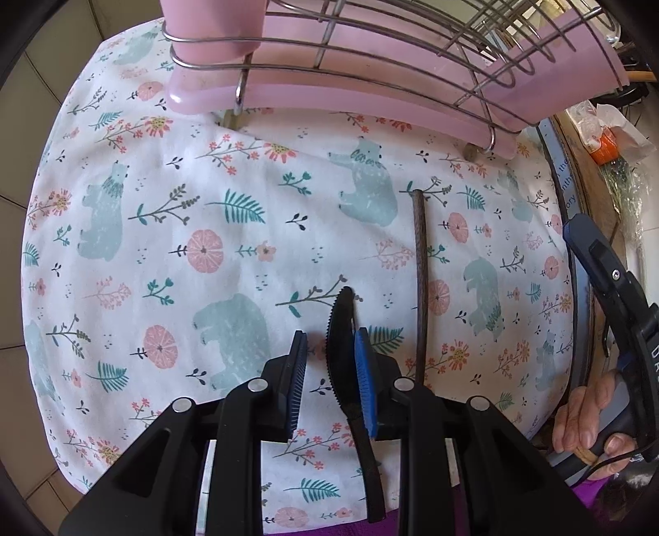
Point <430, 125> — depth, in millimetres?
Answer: It's about 140 mm away.
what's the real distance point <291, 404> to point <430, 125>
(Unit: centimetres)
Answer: About 17.4 cm.
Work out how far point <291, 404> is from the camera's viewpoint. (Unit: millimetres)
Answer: It's roughly 76 mm from the lens.
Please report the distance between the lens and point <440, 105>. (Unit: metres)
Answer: The depth is 0.131 m.
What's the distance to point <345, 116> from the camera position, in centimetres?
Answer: Looks like 15.0 cm.
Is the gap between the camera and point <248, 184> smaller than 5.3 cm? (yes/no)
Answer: no
